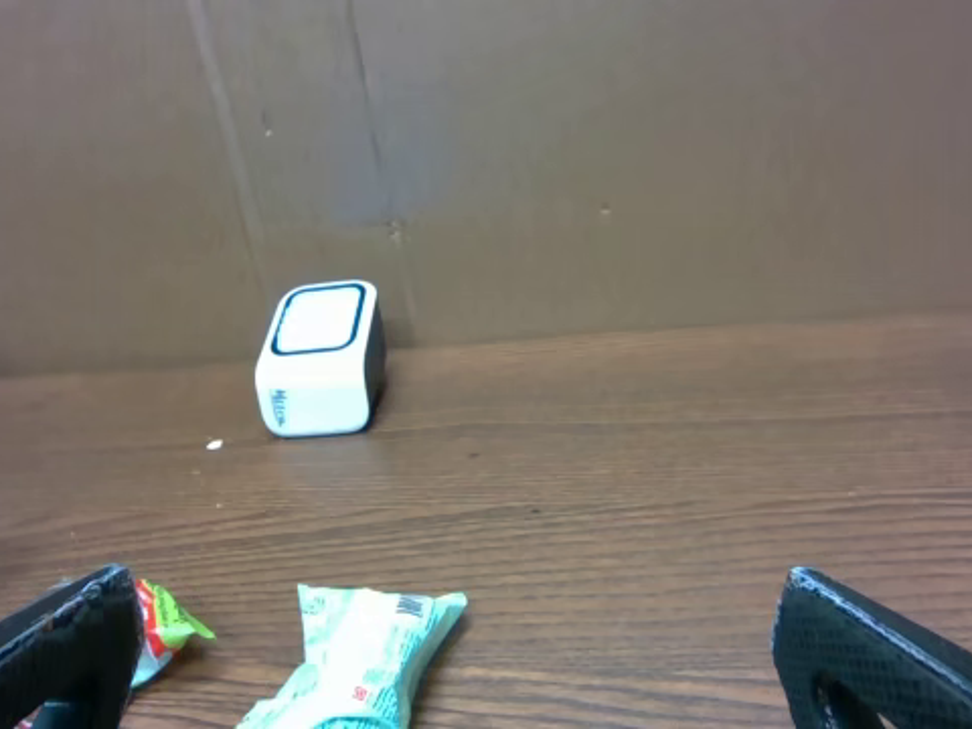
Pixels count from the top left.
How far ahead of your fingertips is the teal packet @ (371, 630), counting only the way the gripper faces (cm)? Approximately 14 cm
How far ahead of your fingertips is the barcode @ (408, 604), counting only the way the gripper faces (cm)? Approximately 16 cm
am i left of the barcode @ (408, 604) No
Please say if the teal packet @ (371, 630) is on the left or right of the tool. Left
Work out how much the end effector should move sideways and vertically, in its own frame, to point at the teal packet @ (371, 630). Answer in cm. Left: 4 cm, down: 16 cm
